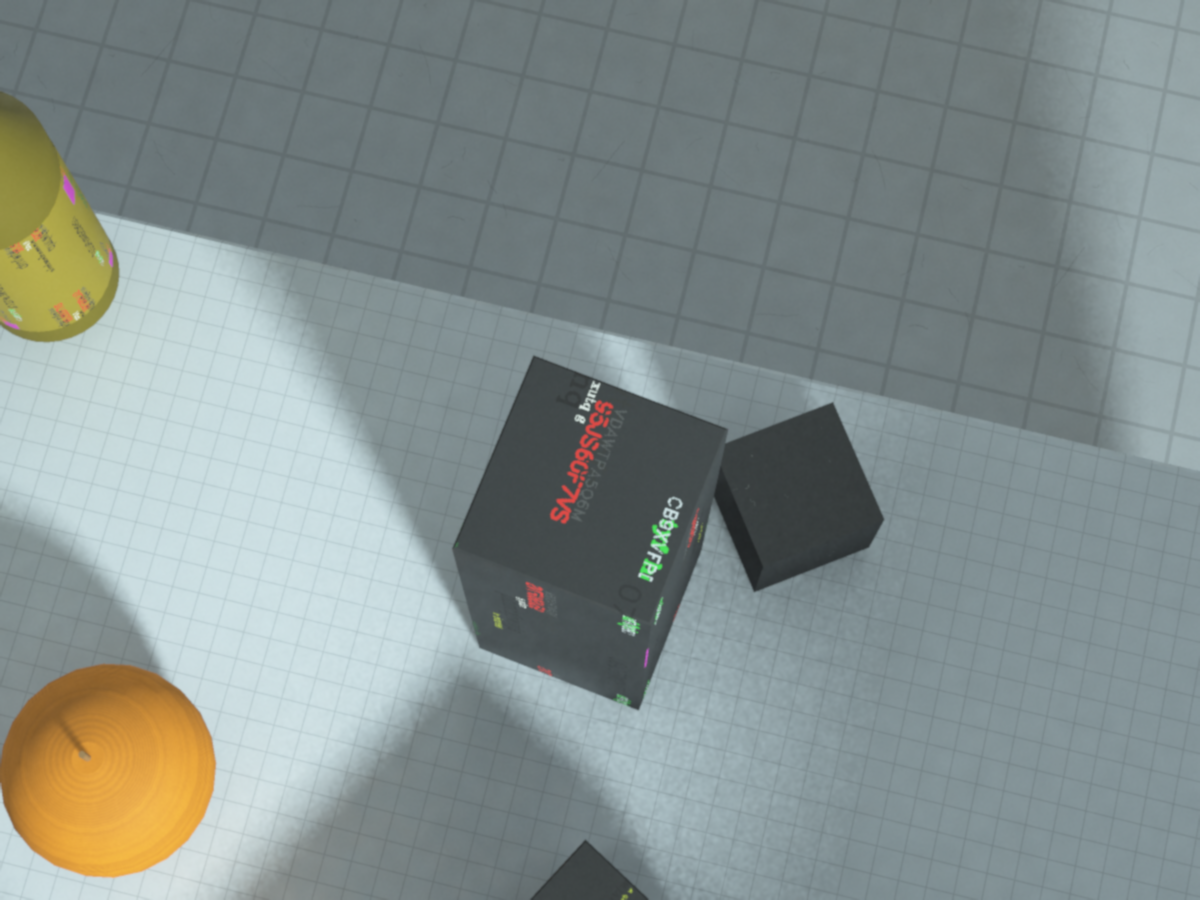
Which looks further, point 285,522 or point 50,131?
point 50,131

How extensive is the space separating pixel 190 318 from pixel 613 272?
741 millimetres

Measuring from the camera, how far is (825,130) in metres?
1.706

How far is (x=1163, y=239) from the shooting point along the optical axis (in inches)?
66.33

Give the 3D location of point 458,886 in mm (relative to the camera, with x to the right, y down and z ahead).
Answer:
(-56, 173, 903)

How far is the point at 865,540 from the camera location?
91.8 cm

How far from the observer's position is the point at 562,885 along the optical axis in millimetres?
838

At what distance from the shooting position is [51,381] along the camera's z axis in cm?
95.5

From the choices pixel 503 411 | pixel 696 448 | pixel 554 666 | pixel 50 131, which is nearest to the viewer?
pixel 696 448

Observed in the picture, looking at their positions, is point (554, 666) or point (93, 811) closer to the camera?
point (93, 811)

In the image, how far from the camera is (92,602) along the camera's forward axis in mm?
931

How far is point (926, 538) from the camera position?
3.083 ft

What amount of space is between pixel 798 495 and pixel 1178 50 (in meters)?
0.962

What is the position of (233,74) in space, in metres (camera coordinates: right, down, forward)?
(-0.276, -0.283, 1.715)

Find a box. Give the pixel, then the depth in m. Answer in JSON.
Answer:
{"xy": [587, 530], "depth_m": 0.744}

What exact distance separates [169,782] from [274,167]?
0.915 meters

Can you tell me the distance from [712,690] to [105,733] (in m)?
0.242

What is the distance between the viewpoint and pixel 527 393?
2.480ft
